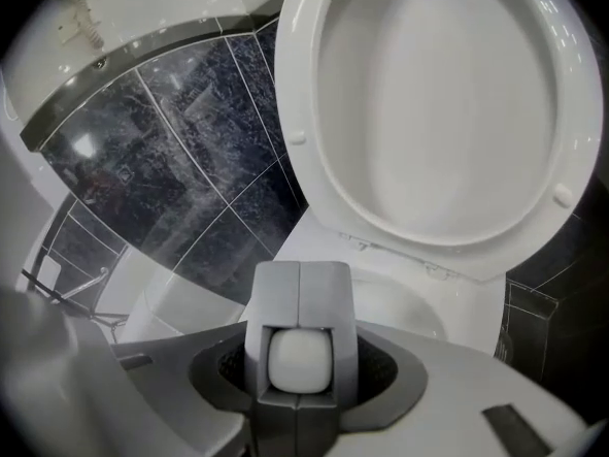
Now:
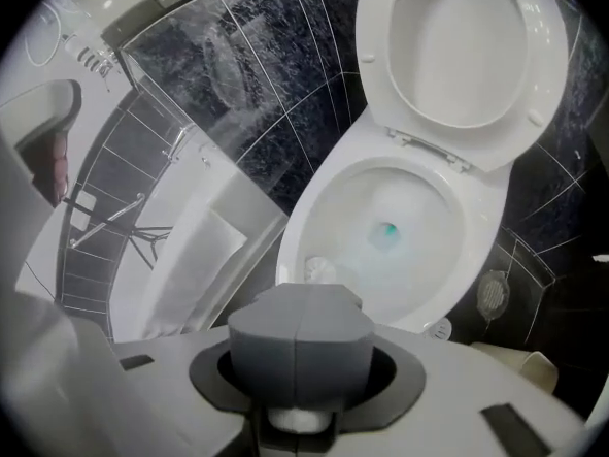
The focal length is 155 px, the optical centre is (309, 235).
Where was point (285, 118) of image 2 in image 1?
[229, 210]
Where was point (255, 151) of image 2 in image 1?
[194, 253]
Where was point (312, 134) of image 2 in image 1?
[267, 219]
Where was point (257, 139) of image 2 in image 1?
[195, 241]
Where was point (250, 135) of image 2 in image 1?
[186, 238]
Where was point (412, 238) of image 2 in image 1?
hidden
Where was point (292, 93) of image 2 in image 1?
[233, 181]
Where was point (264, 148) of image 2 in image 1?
[205, 248]
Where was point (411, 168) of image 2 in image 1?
[375, 279]
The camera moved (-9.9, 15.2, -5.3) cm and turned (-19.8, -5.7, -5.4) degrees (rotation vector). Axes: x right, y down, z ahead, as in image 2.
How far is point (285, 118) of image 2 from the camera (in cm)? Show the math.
In image 1: (229, 210)
Lens distortion: too large to triangulate
Depth by eye ≈ 43.4 cm
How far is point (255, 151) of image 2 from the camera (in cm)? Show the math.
In image 1: (194, 253)
Lens distortion: too large to triangulate
Depth by eye ≈ 43.0 cm
